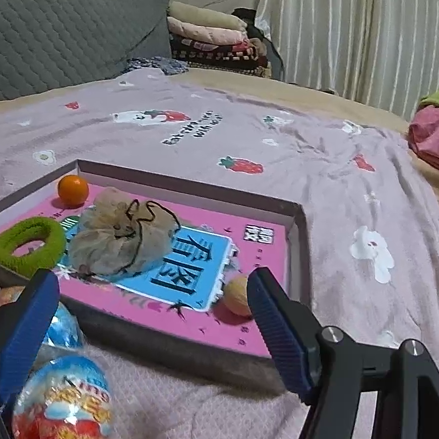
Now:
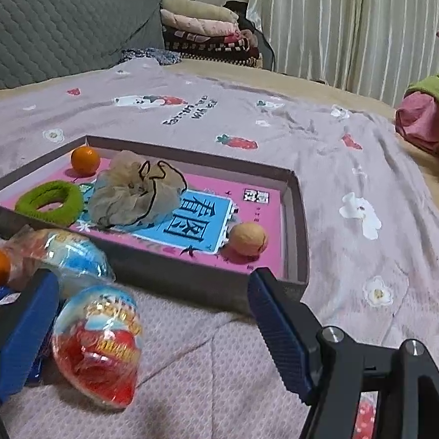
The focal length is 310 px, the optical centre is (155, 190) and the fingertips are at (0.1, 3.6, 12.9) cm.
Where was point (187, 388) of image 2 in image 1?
out of view
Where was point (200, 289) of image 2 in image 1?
[186, 356]
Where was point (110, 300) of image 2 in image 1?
[74, 384]
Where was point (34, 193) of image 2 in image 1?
[13, 231]
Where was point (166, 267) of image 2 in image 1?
[149, 330]
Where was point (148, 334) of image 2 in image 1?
[123, 407]
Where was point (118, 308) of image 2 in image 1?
[82, 394]
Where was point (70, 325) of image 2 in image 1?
[30, 407]
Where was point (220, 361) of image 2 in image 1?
out of view
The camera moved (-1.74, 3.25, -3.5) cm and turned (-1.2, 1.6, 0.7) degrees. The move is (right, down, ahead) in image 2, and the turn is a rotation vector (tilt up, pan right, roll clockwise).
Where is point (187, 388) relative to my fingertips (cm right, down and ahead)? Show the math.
In image 1: out of view, so can't triangulate
Estimated depth ~ 15.6 cm
Right of the camera ~ 1.9 cm
Down from the camera ~ 11.7 cm
Offset = (right, down, depth) - fingertips = (1.9, 11.7, 15.6) - (0.1, 3.6, 12.9) = (1.8, 8.1, 2.7) cm
Is that point where the fingertips would close? no
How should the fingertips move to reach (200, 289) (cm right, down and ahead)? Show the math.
In image 1: (186, 356)
Lens distortion: too large to triangulate
Estimated depth ~ 21.0 cm
Right of the camera ~ 3.2 cm
Down from the camera ~ 7.0 cm
Offset = (right, down, depth) - fingertips = (3.2, 7.0, 21.0) - (0.1, 3.6, 12.9) = (3.1, 3.4, 8.1) cm
Is that point where the fingertips would close? no
